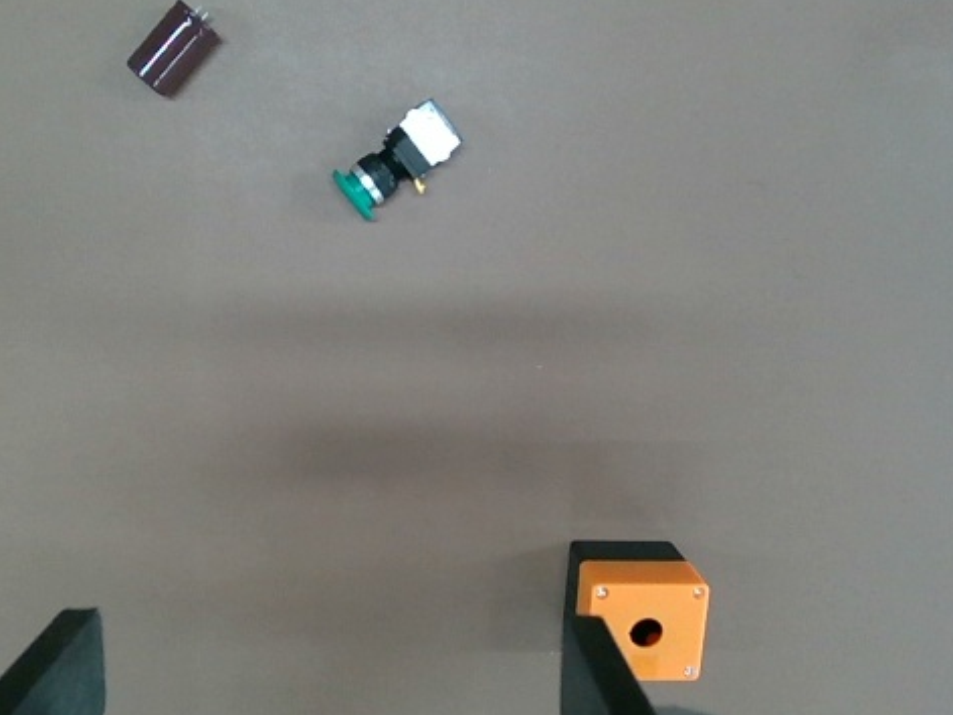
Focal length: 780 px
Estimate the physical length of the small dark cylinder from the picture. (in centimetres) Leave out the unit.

5.3

